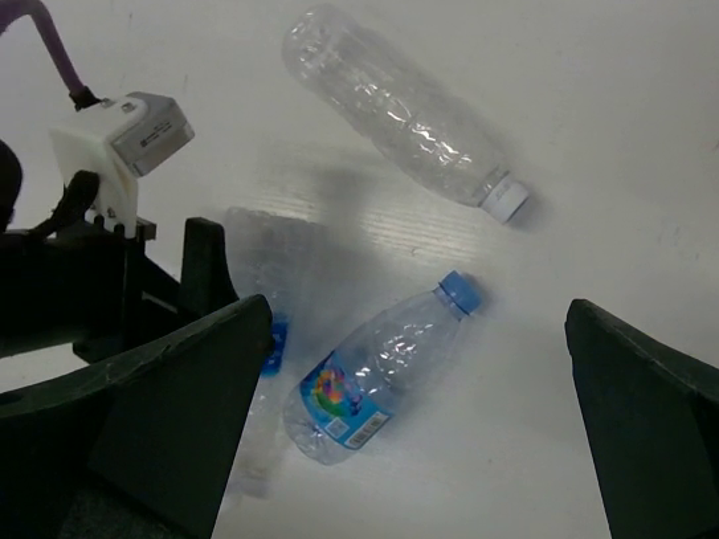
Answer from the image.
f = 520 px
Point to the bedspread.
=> Bedspread not visible
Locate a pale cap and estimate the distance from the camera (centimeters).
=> (505, 199), 35.0 centimeters
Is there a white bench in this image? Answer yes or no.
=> Yes
